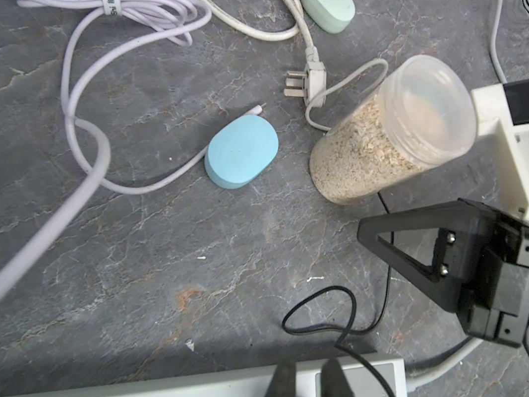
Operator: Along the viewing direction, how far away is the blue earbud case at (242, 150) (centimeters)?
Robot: 24.7 centimeters.
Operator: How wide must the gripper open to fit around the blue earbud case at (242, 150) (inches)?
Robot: 1.6 inches.
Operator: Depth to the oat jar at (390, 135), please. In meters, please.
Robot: 0.211 meters.
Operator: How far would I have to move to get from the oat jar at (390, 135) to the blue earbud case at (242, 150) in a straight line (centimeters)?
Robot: 10.7 centimeters.
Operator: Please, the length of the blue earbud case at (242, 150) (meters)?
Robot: 0.061 meters.
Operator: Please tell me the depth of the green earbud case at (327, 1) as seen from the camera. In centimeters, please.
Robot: 32.9 centimeters.
